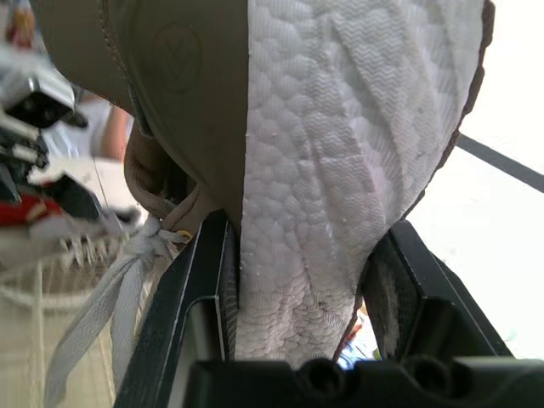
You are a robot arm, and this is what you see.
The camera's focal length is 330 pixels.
estimated 3D distance, the surface at (x=361, y=131) to the surface at (x=206, y=92)	3.4 centimeters
estimated 3D distance, the surface at (x=320, y=341) to the surface at (x=331, y=247)	3.8 centimeters
estimated 3D distance, the surface at (x=134, y=308) to the surface at (x=412, y=330)	8.1 centimeters
estimated depth of the surface at (x=361, y=131)	6.3 centimeters
